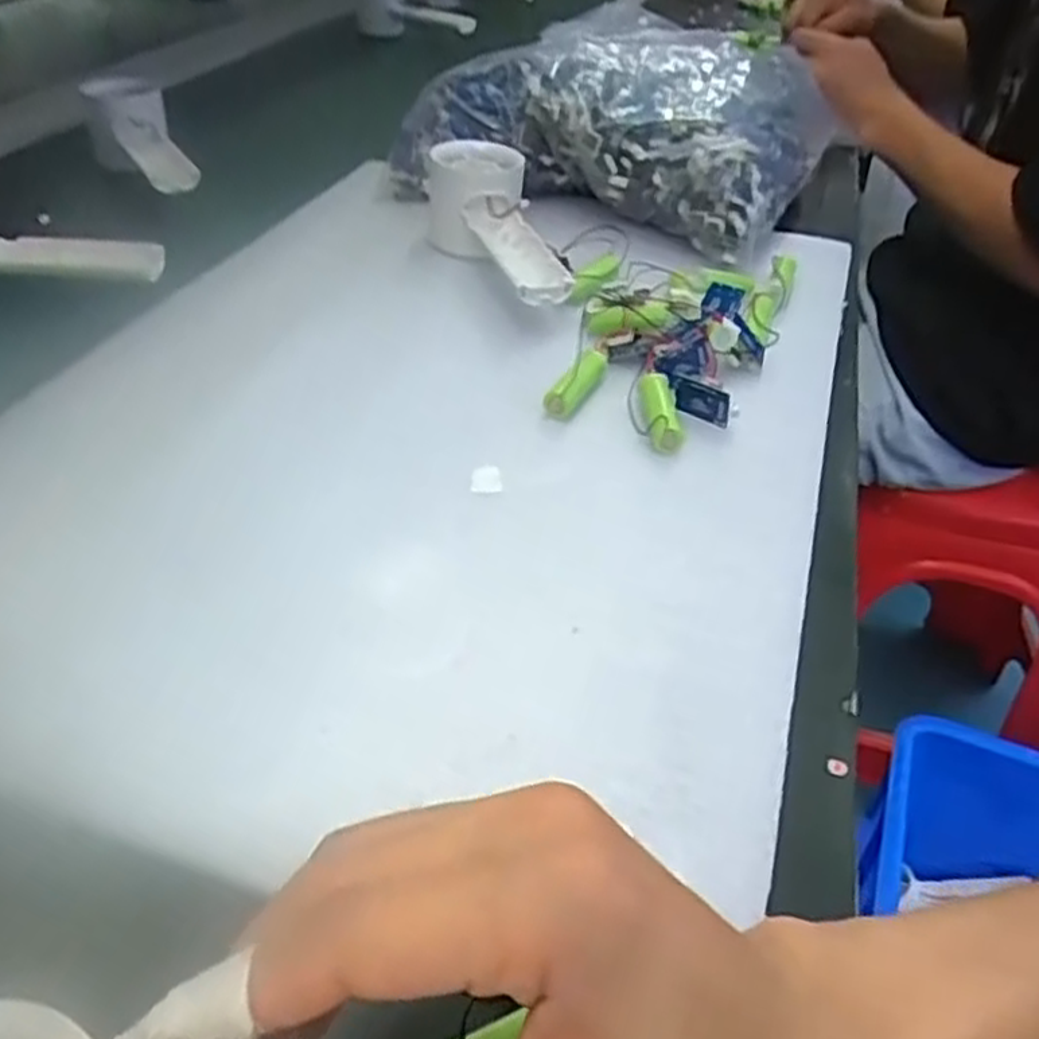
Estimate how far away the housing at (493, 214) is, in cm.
54.0
